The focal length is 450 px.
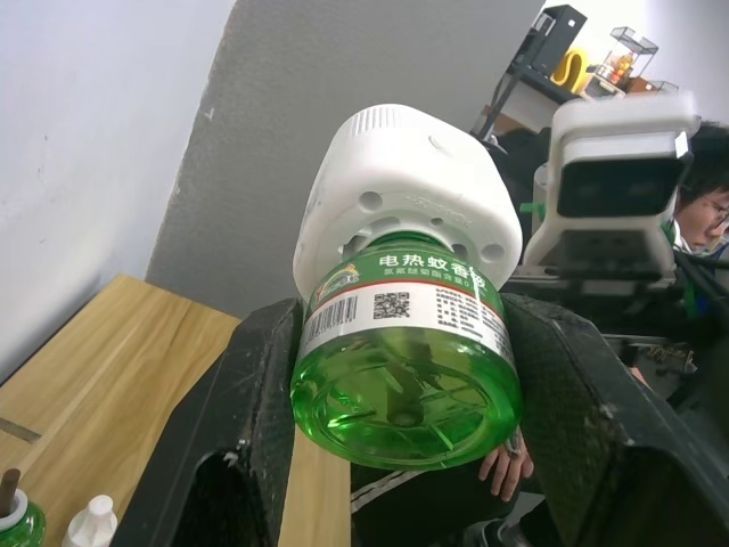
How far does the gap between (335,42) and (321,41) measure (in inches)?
0.69

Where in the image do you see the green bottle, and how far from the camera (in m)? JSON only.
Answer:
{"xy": [404, 352], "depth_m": 0.073}

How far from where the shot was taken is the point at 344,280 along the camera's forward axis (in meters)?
0.08

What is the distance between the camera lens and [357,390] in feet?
0.26

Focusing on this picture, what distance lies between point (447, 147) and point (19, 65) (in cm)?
24.9

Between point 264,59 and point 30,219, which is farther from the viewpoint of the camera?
point 264,59

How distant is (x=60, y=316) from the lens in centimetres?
43.7

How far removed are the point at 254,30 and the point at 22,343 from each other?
17.07 inches

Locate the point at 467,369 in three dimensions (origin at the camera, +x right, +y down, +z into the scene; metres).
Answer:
(0.018, 0.016, 0.075)

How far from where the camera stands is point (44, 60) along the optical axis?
10.08 inches

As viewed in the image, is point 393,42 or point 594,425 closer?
point 594,425

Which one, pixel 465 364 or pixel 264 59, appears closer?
pixel 465 364

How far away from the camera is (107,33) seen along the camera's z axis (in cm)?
30.8

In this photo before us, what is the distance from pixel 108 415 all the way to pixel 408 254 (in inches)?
14.18

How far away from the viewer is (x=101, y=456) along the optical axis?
0.32m

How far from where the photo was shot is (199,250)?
0.71 metres

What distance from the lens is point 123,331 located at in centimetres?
43.8

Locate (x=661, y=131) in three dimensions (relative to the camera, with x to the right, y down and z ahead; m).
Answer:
(0.098, -0.045, 0.145)
